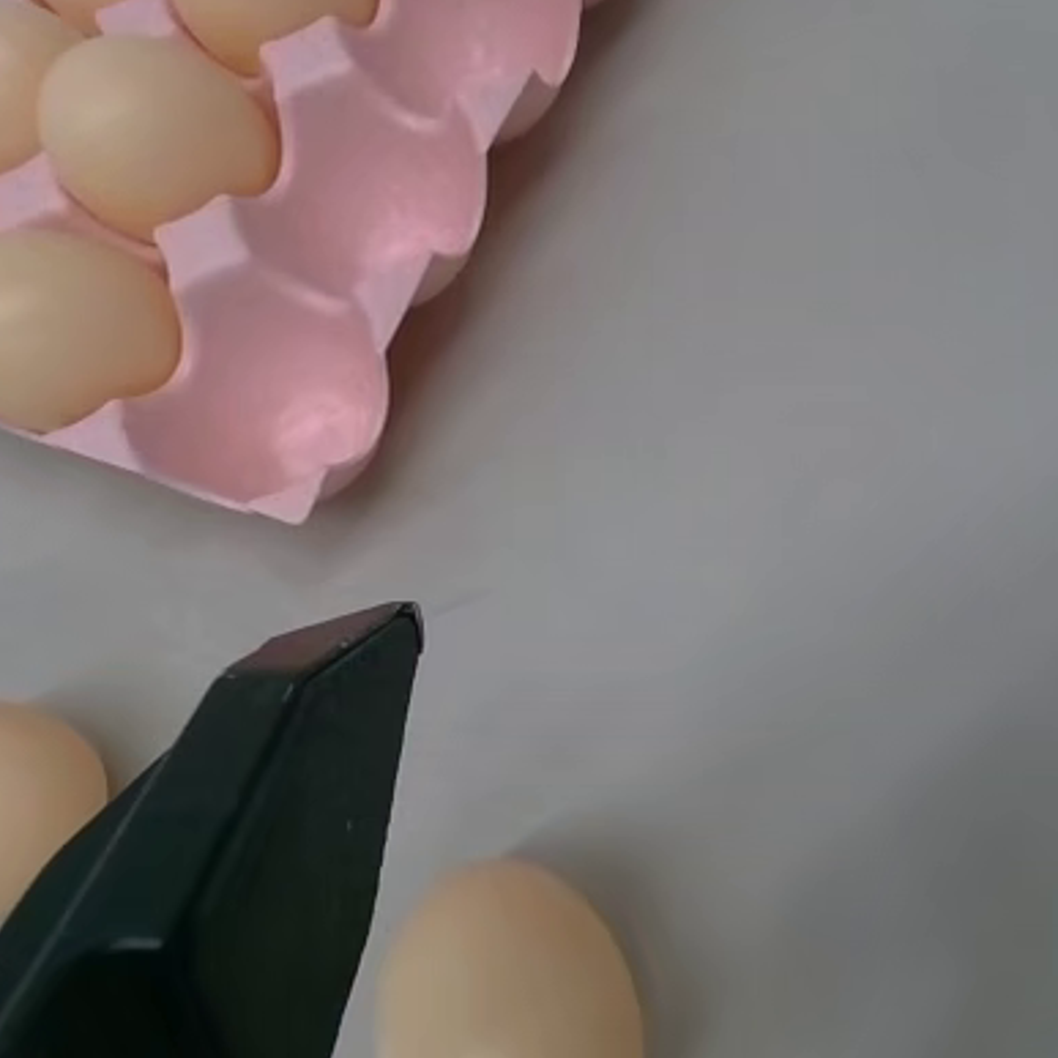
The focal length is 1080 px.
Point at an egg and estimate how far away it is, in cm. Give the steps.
Pixel: (507, 1004)
Opposite edges: (378, 1025), (641, 1025)
Apparent size = 641 - 378 = 263 px
Physical size ≈ 3.6 cm
Depth = focal length × physical size / apparent size = 1080 × 3.6 / 263 = 14.8 cm
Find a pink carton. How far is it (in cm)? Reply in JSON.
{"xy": [296, 280], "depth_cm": 21.1}
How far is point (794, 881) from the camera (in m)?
0.17
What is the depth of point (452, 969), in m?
0.15
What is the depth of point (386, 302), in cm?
19.6
